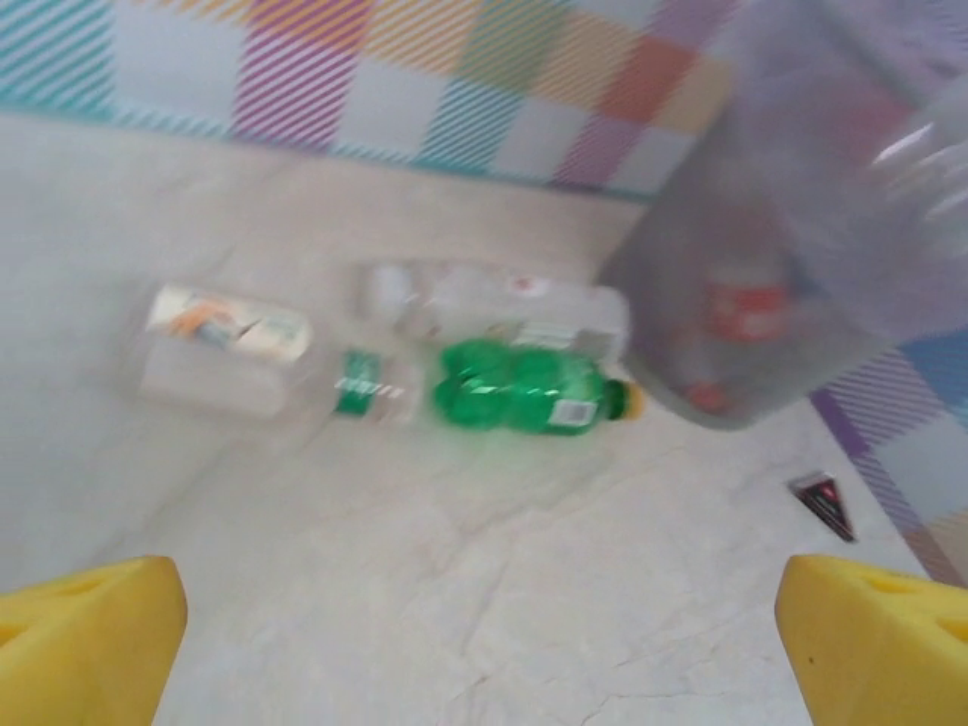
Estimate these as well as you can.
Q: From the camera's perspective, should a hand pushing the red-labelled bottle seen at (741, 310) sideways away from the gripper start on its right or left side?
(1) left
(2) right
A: 1
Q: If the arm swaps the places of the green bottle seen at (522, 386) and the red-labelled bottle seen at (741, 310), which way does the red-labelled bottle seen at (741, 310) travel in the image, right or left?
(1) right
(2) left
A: 2
